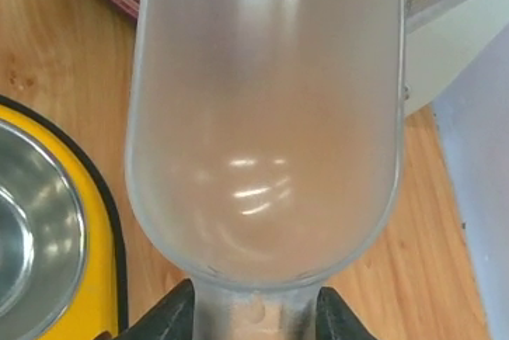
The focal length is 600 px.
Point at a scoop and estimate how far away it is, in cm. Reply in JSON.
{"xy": [262, 145], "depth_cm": 13.0}
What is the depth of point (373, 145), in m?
0.132
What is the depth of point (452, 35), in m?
0.521
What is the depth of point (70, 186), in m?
0.355
